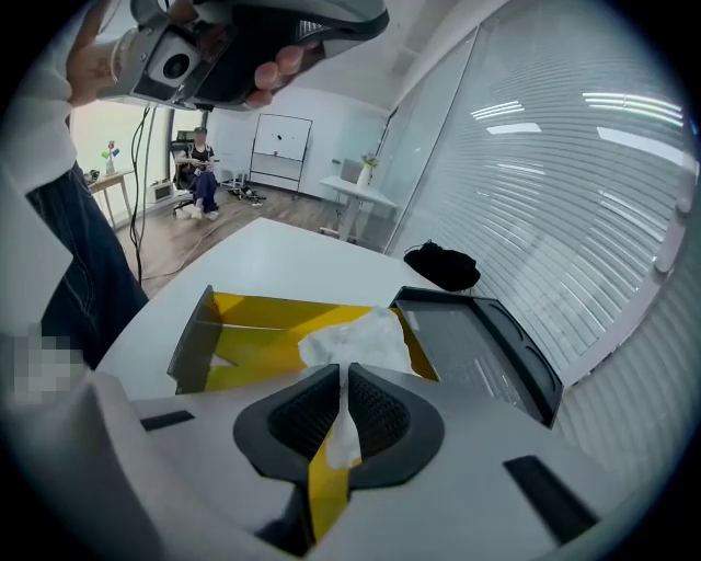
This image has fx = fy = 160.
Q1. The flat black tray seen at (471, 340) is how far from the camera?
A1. ~16.4 centimeters

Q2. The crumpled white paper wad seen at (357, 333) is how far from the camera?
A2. ~12.2 centimeters

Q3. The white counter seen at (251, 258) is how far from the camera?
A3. ~24.8 centimeters

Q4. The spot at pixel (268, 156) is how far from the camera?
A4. ~283.0 centimeters

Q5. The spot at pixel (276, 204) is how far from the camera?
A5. ~265.1 centimeters

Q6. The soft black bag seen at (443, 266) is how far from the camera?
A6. ~38.2 centimeters

